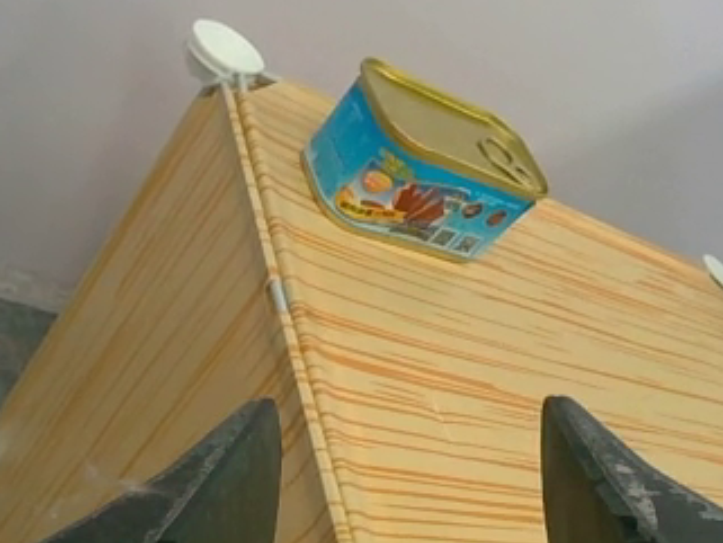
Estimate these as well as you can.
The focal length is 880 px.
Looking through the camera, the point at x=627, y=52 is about 0.646m away.
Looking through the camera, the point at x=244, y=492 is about 0.115m away.
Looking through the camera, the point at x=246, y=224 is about 0.334m away.
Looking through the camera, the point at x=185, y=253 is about 0.375m away.
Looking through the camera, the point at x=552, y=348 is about 0.402m away.
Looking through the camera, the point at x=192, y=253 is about 0.371m away.
